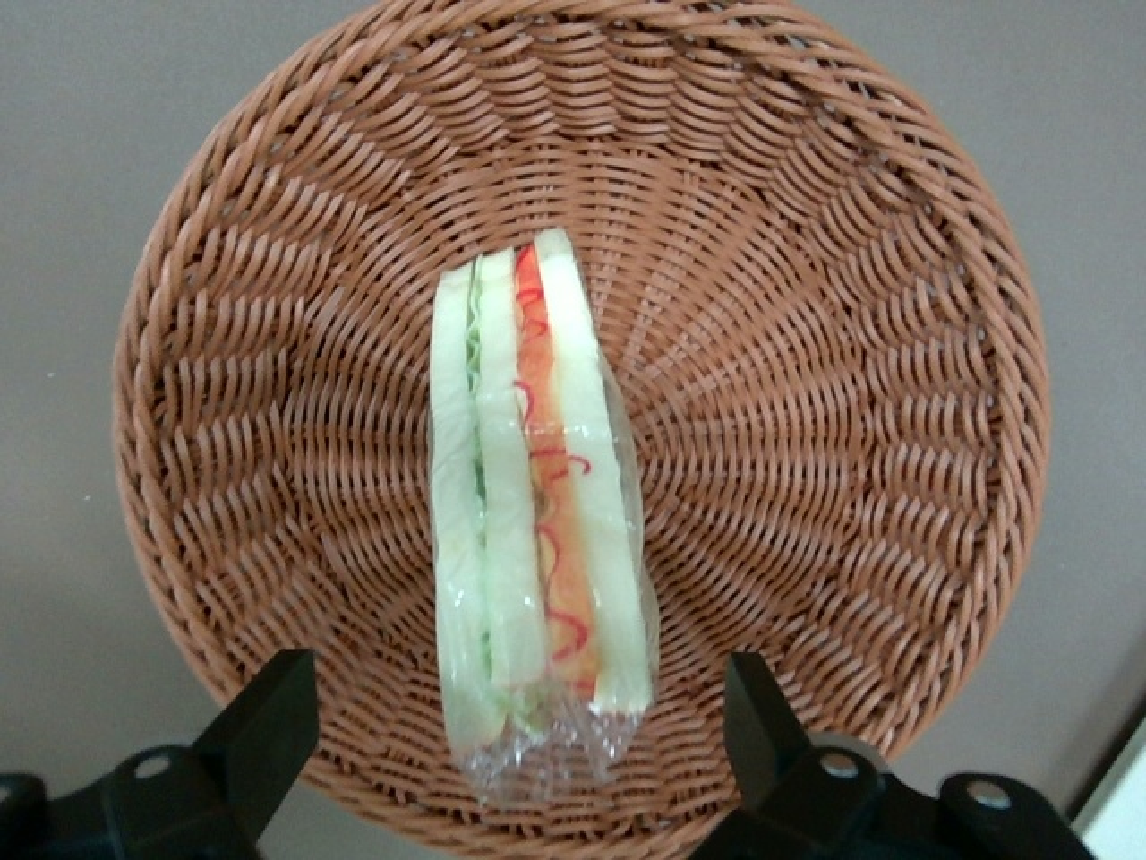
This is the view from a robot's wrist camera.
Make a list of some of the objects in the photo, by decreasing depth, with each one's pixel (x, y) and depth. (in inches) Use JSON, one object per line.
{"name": "brown wicker basket", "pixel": [819, 318], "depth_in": 9.7}
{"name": "wrapped sandwich", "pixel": [547, 611], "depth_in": 6.3}

